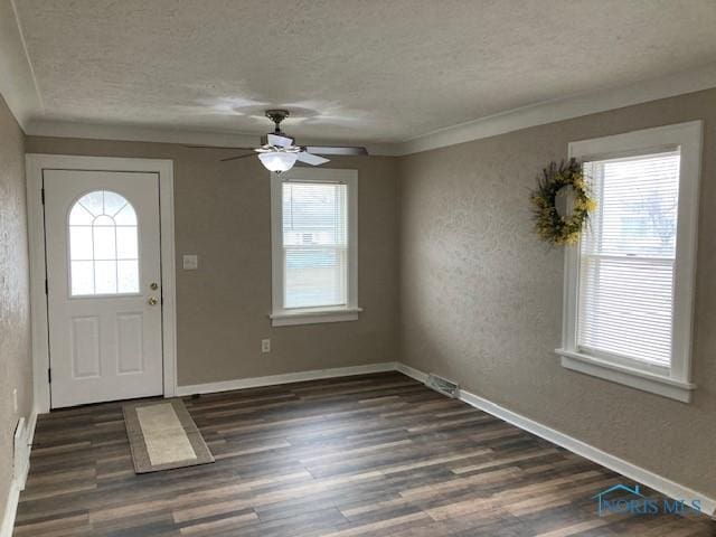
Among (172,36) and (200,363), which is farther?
(200,363)

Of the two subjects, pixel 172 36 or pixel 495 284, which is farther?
pixel 495 284

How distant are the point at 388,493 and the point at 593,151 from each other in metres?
2.46

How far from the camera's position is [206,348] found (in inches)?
212

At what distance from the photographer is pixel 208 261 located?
5.33m

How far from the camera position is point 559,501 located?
328 cm

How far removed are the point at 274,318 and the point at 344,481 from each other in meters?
2.35

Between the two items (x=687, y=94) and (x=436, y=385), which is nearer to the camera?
(x=687, y=94)

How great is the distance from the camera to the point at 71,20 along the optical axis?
2.37 meters

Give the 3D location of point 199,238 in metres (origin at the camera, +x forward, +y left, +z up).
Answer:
(5.28, 1.43, 0.27)

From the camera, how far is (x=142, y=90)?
357cm

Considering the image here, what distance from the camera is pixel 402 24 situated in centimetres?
241

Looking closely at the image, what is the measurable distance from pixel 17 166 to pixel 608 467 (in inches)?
174

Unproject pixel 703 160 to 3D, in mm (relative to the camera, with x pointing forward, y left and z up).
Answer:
(3104, -1827, 572)

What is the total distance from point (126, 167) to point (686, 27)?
418 centimetres

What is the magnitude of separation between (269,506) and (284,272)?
276 cm

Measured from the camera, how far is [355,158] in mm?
5844

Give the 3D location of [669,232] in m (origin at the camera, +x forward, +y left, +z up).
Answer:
(3.33, -1.77, 0.21)

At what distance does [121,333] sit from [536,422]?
11.5ft

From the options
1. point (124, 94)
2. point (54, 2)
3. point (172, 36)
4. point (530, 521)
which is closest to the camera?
point (54, 2)

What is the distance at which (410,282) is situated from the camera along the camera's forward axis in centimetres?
600

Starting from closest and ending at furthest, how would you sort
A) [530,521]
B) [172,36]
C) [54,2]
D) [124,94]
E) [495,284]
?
[54,2]
[172,36]
[530,521]
[124,94]
[495,284]

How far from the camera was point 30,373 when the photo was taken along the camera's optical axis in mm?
4465
